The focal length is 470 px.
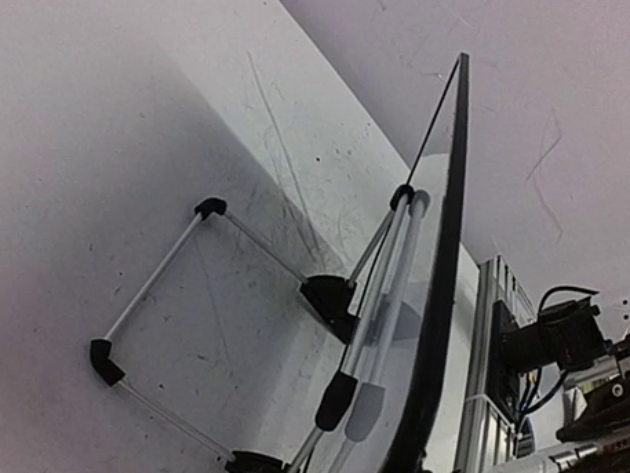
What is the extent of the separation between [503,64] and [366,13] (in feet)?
0.680

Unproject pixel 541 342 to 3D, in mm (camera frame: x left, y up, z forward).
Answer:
(-292, -137, 549)

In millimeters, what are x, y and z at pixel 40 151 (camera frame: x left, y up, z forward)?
(169, 53, 252)

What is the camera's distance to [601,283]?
0.689 metres

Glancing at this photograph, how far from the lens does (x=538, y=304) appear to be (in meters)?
0.750

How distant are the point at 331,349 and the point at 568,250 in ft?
1.678

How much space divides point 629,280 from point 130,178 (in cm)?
75.9

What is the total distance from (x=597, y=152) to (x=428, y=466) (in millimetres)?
504

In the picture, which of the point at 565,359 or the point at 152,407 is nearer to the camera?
the point at 152,407

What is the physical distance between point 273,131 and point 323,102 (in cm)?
13.5

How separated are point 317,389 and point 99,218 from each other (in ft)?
0.642

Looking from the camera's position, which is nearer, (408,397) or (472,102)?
(408,397)

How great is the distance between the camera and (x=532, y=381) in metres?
0.589

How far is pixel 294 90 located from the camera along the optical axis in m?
0.522

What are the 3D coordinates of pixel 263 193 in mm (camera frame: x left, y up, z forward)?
(43, 36, 398)

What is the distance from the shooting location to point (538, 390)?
0.577 meters

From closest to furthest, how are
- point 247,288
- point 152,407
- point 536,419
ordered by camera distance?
point 152,407 < point 247,288 < point 536,419

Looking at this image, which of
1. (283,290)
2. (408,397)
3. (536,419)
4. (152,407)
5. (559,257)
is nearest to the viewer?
(408,397)

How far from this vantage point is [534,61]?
57.1 cm

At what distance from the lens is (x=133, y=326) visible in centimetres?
25.4

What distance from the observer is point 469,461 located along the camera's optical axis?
43.6 centimetres

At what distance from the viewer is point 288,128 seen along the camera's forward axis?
47.4 cm

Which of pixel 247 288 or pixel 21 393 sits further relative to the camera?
pixel 247 288
